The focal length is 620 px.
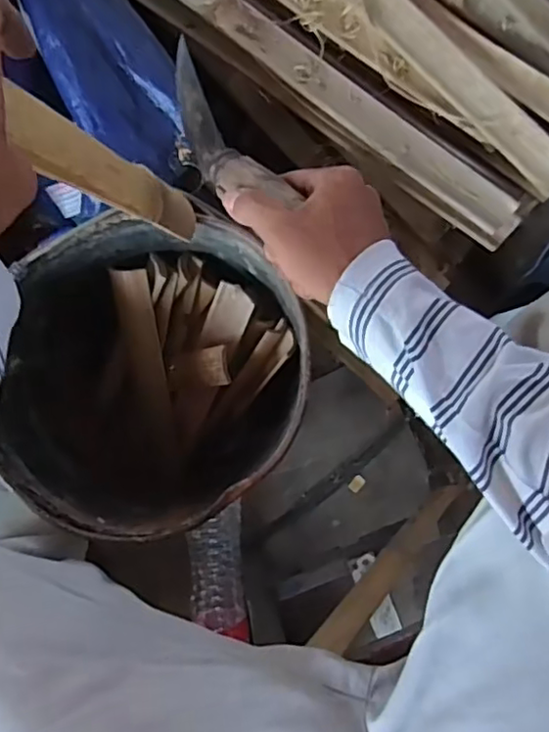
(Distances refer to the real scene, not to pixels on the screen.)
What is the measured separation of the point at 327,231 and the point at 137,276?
1.139 ft

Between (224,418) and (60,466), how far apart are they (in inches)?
7.96

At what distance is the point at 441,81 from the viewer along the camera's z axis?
662 mm

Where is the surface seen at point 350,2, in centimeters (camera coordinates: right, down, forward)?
(8.4, -39.5, 67.0)

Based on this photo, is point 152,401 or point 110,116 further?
point 152,401

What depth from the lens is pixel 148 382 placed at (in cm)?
73.0

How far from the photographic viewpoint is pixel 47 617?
0.469 meters

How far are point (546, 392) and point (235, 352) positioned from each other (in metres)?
0.409

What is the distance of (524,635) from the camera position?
359mm

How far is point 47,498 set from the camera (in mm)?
563

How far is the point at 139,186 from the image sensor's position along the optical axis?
0.443 metres

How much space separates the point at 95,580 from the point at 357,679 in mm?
236

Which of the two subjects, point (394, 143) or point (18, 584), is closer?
point (18, 584)

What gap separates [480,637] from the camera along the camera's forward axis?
37.5 cm

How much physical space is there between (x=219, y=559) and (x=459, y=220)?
54.2 centimetres

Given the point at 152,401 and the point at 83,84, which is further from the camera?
the point at 152,401

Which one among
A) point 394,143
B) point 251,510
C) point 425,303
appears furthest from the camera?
point 251,510

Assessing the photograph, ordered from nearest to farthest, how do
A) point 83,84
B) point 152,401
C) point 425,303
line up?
point 425,303, point 83,84, point 152,401

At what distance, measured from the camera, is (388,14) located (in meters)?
0.665

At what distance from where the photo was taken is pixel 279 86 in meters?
0.688

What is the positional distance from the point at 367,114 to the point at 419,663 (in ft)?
1.773

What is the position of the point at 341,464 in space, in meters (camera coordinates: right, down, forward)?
(0.099, 0.144, 0.900)

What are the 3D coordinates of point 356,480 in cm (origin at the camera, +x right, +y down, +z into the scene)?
(12.2, 16.8, 90.1)
